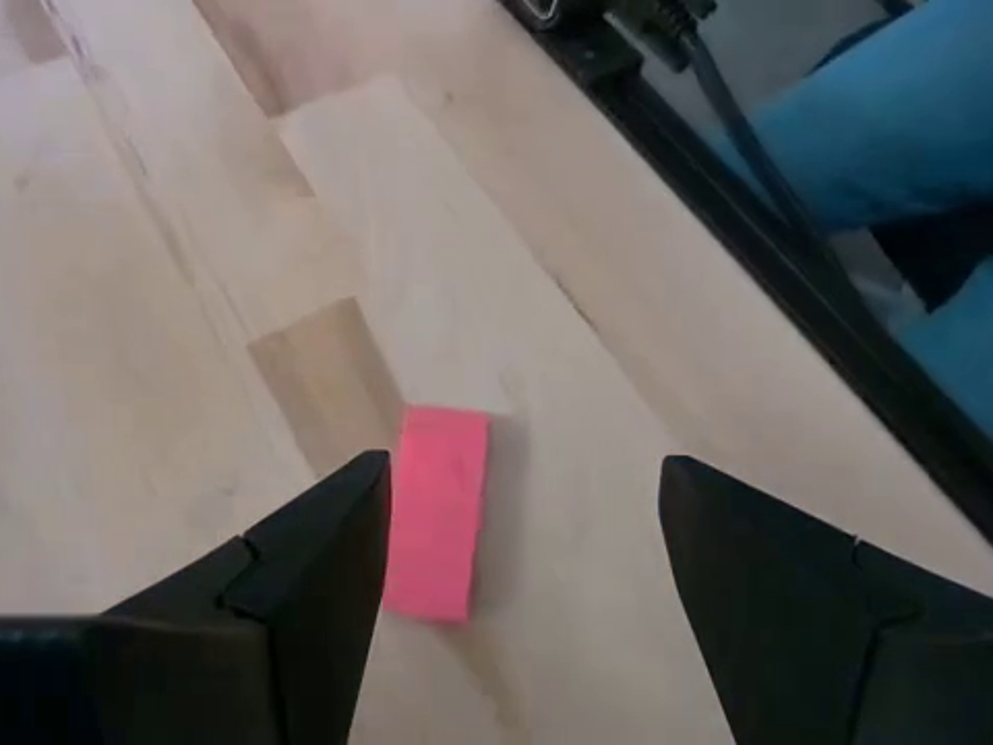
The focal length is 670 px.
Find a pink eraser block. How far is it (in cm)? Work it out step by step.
Location: (445, 433)
Endpoints: (427, 620), (444, 407)
Apparent size = sqrt((444 - 427)^2 + (620 - 407)^2) = 214 px
Physical size: about 5.0 cm
Distance from the camera = focal length * physical size / apparent size = 670 * 5.0 / 214 = 15.7 cm
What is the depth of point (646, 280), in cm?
19.3
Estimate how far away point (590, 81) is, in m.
0.22
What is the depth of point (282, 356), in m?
0.18
